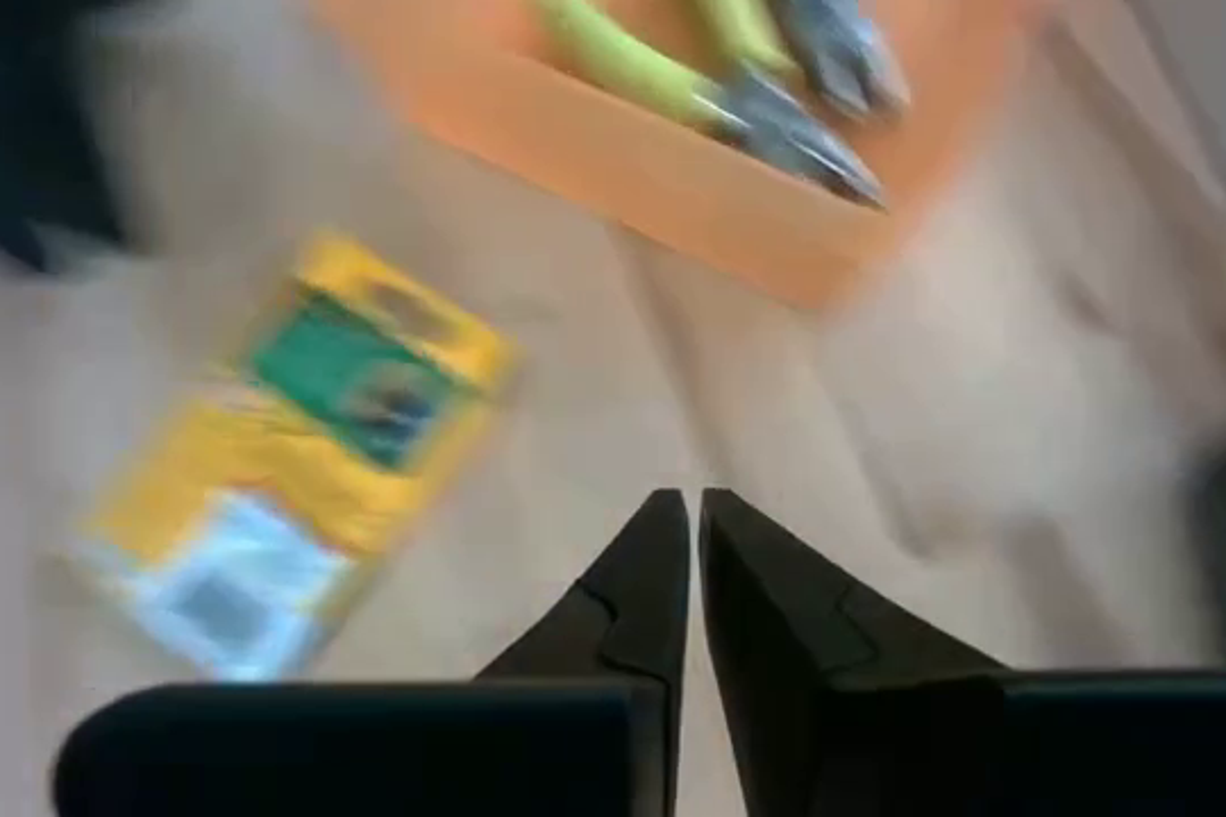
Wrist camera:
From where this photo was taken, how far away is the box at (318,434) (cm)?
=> 21.1 centimetres
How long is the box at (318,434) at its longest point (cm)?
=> 12.1 centimetres
